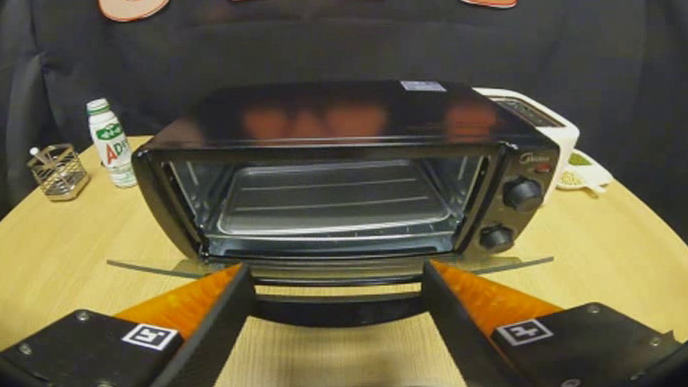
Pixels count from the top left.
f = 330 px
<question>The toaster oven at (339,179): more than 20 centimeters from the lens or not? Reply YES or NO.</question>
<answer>YES</answer>
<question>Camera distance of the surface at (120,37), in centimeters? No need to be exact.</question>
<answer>69 centimeters</answer>
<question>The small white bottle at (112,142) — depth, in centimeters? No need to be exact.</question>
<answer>45 centimeters</answer>
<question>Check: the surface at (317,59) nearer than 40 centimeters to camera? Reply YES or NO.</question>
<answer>NO</answer>
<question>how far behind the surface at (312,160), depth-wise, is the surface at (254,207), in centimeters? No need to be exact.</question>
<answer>11 centimeters</answer>
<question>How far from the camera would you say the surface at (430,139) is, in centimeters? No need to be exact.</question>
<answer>23 centimeters</answer>
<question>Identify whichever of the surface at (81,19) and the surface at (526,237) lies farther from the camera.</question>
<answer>The surface at (81,19)</answer>
